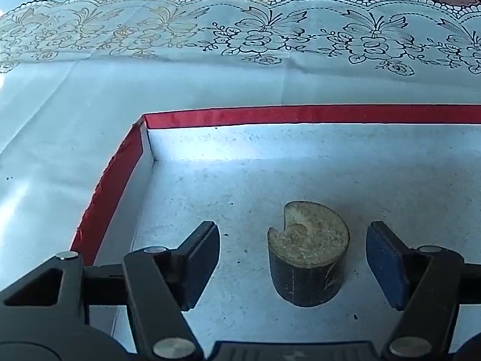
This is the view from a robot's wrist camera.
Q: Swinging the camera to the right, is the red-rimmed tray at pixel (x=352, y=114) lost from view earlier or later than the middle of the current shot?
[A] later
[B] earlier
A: A
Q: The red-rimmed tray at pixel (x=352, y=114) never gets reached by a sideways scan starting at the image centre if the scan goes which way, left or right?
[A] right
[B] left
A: B
